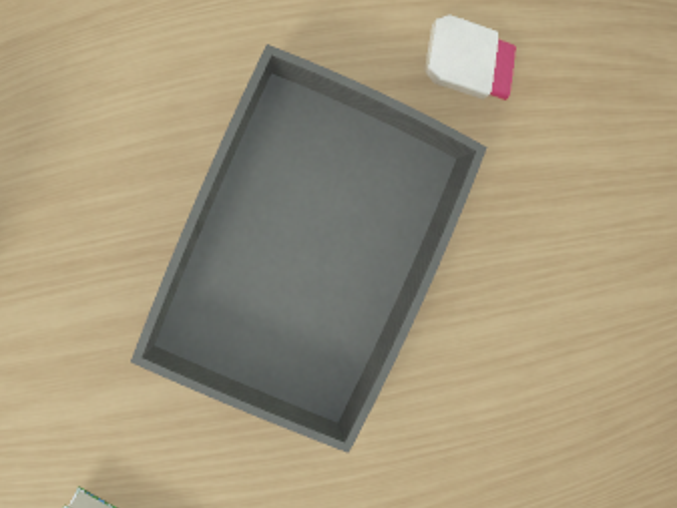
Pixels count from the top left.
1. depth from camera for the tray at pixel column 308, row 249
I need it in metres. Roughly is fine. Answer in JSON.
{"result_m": 0.24}
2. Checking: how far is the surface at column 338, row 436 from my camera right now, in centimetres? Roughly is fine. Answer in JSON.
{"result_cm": 22}
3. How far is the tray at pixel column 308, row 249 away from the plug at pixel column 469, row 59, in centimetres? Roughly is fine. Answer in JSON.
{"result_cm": 12}
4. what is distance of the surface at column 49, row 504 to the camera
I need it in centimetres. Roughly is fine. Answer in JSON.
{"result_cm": 23}
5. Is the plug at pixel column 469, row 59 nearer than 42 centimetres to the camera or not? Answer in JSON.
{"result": true}
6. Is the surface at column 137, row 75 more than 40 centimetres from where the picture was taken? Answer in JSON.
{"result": false}
